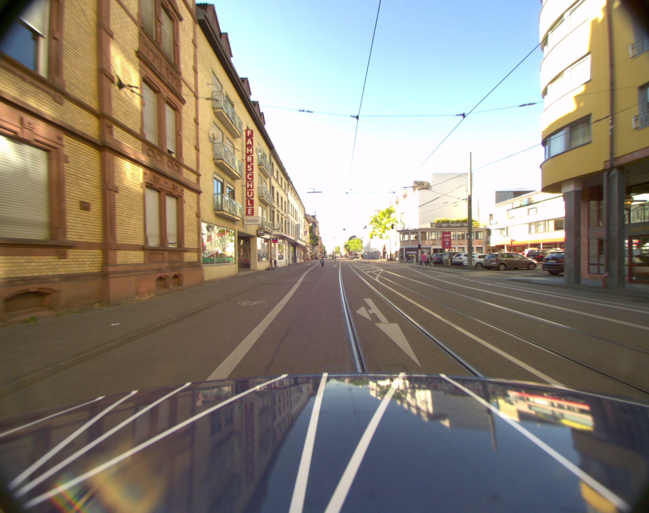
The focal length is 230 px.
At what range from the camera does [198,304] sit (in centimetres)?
787

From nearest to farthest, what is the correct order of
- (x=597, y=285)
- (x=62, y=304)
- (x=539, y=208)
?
(x=62, y=304)
(x=597, y=285)
(x=539, y=208)

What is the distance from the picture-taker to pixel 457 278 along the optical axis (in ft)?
51.7

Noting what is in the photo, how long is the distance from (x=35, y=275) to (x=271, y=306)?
547 cm

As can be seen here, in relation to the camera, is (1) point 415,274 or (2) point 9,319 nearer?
(2) point 9,319

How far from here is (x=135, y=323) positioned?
566 centimetres

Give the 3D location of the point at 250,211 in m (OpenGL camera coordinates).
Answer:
(-5.59, 3.52, -16.96)

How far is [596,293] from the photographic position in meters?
9.42

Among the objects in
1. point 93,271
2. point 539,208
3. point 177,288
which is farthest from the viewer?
point 539,208

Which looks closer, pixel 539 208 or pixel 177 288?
pixel 177 288

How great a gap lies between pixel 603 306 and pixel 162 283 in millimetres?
15264

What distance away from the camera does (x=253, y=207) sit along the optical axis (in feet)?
55.9

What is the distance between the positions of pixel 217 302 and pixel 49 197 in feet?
16.1

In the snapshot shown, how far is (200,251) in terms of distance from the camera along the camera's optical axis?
11.2 metres

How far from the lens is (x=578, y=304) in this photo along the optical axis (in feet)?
24.9

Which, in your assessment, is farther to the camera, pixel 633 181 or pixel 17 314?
pixel 633 181

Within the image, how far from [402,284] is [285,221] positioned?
2348cm

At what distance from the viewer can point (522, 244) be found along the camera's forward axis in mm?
38944

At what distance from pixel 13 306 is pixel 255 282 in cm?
975

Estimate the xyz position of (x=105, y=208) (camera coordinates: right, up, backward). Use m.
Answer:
(-6.25, 1.44, -6.46)

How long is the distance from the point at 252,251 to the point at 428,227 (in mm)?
41584

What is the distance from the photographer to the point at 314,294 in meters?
9.87

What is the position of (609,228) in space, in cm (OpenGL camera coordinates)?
(1176, 126, -943)
